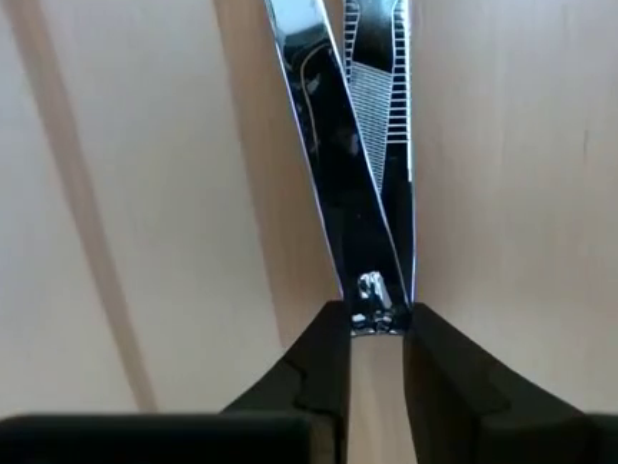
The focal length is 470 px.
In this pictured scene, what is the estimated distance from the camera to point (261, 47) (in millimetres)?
96

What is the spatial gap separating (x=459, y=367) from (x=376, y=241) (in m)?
0.033

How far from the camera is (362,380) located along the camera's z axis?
0.390 ft

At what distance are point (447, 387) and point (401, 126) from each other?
0.050 meters

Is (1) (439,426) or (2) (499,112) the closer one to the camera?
(1) (439,426)

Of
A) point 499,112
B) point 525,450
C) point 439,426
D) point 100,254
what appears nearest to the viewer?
point 525,450

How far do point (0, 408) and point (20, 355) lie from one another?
2.1cm

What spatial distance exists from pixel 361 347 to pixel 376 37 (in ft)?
0.235

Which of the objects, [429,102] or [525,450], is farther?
[429,102]

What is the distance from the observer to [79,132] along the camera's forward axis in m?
0.106

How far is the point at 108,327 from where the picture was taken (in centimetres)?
12.2

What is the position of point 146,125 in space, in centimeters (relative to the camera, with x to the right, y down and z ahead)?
(-3.6, -2.3, 10.4)

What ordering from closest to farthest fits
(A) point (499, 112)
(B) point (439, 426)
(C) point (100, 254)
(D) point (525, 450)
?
(D) point (525, 450) → (B) point (439, 426) → (A) point (499, 112) → (C) point (100, 254)

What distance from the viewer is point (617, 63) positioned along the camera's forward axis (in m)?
0.090

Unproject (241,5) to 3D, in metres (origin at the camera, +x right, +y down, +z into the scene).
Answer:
(-0.014, -0.046, 0.094)

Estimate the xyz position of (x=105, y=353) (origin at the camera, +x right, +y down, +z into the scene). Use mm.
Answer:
(-54, 32, 125)

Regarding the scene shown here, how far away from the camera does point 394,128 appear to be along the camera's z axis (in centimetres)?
9.1

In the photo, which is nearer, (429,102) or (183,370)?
(429,102)

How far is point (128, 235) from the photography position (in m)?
0.113

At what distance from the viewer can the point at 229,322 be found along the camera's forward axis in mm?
118

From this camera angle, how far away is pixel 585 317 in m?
0.107

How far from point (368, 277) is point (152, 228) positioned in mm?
53
